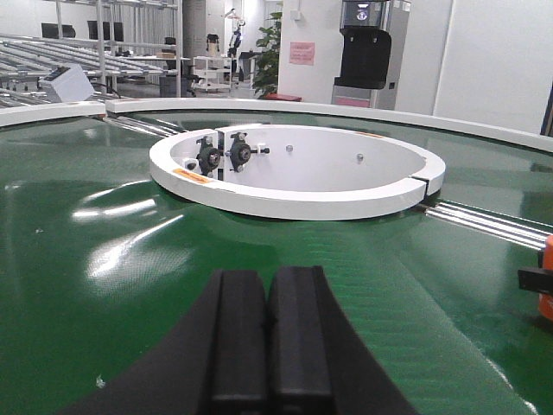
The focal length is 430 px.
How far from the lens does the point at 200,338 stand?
9.1cm

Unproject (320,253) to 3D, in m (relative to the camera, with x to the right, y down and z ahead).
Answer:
(0.063, 0.082, 0.533)

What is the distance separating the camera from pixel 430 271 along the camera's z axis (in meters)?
0.510

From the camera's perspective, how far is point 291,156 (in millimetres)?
1160

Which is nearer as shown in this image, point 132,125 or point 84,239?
point 84,239

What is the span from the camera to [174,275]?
0.464 metres

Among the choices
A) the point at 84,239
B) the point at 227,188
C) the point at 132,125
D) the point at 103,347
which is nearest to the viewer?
the point at 103,347

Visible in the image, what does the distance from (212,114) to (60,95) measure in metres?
0.603

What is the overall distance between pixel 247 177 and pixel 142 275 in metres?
0.687

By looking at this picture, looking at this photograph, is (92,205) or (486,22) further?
(486,22)

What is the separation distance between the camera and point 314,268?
114mm

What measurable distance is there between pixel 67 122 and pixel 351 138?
2.600 ft

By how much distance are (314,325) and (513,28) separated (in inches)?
139.04

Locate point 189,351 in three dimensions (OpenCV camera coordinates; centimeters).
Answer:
(-1.6, 3.3, 8.6)

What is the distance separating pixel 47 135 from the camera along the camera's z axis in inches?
41.13

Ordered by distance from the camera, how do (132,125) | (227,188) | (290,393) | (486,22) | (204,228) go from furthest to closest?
1. (486,22)
2. (132,125)
3. (227,188)
4. (204,228)
5. (290,393)

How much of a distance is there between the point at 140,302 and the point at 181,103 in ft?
3.955

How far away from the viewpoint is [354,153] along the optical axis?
3.652 feet

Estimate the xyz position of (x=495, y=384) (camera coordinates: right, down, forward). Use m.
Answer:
(0.177, 0.154, 0.338)

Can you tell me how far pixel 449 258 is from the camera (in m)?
0.547

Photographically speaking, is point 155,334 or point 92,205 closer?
point 155,334

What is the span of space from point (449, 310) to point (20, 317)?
406 mm

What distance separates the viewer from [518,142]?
1276 millimetres
